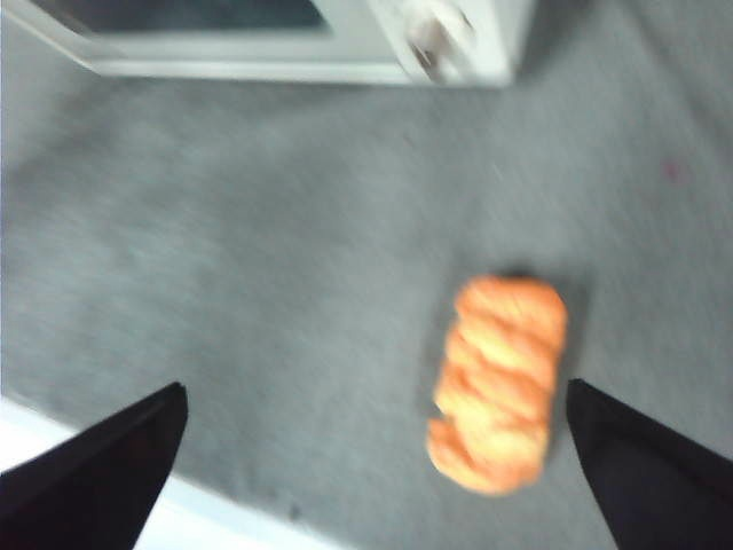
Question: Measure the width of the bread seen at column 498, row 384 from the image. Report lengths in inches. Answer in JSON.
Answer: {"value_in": 2.3}

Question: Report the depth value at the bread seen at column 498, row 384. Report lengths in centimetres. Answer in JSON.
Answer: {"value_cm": 26.0}

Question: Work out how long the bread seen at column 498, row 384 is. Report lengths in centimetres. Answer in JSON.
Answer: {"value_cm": 11.1}

